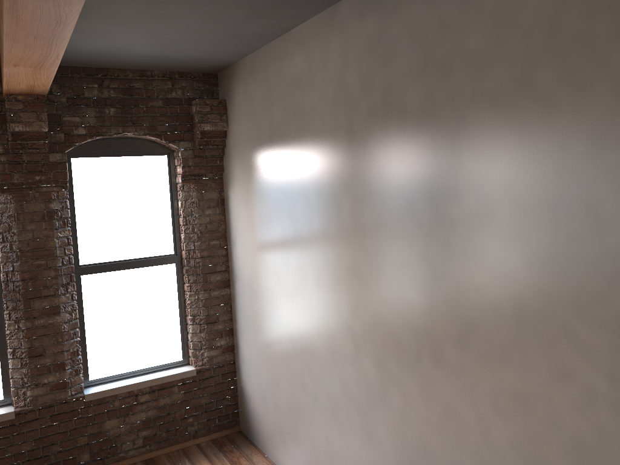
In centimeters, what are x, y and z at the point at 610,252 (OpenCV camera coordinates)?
(104, 15, 186)

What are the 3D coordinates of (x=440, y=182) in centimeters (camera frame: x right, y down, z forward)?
(62, -12, 255)

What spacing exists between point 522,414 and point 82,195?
3838 millimetres

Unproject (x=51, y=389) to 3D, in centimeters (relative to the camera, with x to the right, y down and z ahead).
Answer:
(-209, 147, 434)

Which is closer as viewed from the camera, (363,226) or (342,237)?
(363,226)

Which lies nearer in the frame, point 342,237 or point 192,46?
point 342,237

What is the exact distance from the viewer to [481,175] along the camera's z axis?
2330 mm

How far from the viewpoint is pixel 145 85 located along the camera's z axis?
4.64m

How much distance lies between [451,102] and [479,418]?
1445 mm

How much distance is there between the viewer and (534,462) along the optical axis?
220 centimetres

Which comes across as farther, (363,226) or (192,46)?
(192,46)

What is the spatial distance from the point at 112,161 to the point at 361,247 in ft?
8.73

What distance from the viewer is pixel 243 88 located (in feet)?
14.7

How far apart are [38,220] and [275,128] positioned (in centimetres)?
204

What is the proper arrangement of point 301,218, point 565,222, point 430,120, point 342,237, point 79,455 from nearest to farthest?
point 565,222 → point 430,120 → point 342,237 → point 301,218 → point 79,455

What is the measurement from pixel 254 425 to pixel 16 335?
215 centimetres

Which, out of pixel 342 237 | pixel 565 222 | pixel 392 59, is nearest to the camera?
pixel 565 222

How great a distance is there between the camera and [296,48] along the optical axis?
144 inches

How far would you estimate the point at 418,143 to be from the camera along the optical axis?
266 centimetres

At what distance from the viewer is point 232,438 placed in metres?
4.99

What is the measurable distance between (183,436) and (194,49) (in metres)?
3.39

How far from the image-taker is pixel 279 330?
166 inches

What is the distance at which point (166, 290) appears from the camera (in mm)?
4965
